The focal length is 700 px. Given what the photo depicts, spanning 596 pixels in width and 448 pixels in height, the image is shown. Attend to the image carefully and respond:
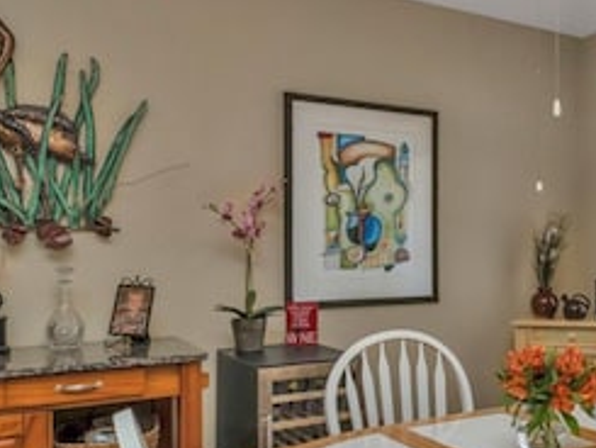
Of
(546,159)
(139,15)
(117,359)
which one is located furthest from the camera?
(546,159)

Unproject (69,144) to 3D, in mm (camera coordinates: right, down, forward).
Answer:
(-790, -287, 2893)

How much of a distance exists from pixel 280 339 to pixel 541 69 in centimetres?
199

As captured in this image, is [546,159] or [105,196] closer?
[105,196]

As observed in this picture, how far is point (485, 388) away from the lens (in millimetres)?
3500

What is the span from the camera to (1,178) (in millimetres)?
2821

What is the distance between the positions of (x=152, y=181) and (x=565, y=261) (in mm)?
2153

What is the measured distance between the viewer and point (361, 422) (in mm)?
2307

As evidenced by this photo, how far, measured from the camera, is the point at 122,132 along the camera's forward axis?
295 centimetres

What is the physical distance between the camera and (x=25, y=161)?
9.36ft

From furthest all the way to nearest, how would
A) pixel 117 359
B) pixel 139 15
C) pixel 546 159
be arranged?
pixel 546 159 → pixel 139 15 → pixel 117 359

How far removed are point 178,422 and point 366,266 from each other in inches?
43.8

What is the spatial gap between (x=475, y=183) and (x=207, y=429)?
1.69 m

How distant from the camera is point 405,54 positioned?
3.39 meters

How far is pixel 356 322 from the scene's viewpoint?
3.25 metres

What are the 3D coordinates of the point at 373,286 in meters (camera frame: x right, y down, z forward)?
(0.36, 0.29, 3.28)

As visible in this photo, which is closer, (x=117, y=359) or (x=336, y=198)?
(x=117, y=359)

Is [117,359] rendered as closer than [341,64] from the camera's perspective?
Yes

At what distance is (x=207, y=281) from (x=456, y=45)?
167cm

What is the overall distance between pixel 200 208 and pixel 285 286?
1.57 ft

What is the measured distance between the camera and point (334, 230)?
3224 mm

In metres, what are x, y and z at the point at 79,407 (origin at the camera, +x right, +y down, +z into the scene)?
(-0.67, 0.60, 2.54)

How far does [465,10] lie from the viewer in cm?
349
